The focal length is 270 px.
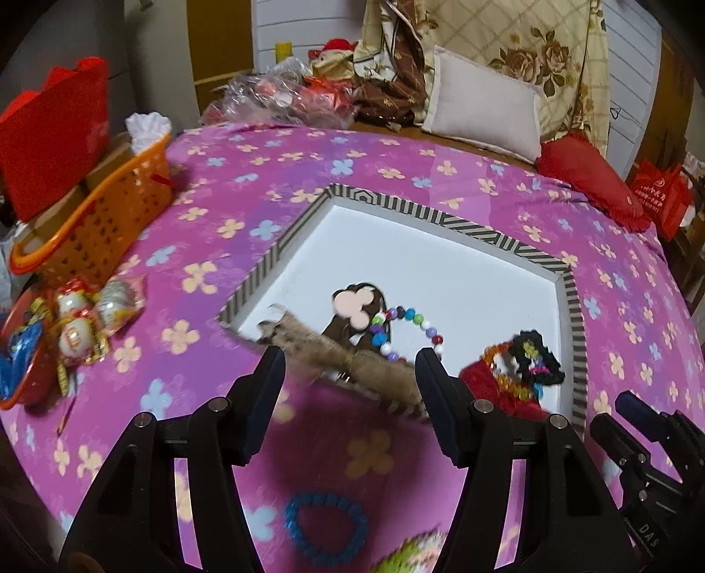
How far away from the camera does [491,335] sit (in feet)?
0.792

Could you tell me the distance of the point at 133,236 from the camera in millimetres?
320

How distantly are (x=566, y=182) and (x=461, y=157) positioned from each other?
0.351m

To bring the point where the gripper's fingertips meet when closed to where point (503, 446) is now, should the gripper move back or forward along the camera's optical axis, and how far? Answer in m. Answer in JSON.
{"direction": "back", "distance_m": 0.075}

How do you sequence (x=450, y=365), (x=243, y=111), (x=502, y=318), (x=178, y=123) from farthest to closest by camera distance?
(x=178, y=123) > (x=243, y=111) > (x=502, y=318) > (x=450, y=365)

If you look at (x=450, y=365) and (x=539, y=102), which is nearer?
(x=450, y=365)

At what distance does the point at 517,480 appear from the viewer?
0.152m

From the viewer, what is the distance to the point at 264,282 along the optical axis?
0.260m

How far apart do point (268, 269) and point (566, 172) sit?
81.6 cm

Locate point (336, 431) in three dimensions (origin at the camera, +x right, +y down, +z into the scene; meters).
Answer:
(-0.009, 0.110, 0.189)

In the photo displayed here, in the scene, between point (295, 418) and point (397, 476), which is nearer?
point (397, 476)

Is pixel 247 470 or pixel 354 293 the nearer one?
pixel 247 470

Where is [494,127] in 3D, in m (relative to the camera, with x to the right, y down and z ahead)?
(0.445, -0.492, 0.636)

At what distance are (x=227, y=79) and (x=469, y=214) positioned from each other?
1.175 meters

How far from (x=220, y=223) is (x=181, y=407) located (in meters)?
0.252

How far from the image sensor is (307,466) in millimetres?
170

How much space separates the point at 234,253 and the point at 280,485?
253 mm

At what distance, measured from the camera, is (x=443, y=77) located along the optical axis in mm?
657

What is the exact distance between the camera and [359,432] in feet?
0.621

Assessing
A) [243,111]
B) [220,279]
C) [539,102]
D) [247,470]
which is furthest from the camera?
[539,102]

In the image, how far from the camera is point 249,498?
5.85 inches

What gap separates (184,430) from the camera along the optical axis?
6.5 centimetres

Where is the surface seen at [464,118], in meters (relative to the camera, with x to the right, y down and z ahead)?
(0.351, -0.514, 0.652)

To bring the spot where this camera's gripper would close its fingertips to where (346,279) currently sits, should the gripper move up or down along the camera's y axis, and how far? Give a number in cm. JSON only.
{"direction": "up", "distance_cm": 4.4}

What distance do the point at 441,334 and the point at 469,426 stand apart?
0.181 m

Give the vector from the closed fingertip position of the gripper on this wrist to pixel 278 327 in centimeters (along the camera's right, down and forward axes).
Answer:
(-4.9, -0.7, 5.5)

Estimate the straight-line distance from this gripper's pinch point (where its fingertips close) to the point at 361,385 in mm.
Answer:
63
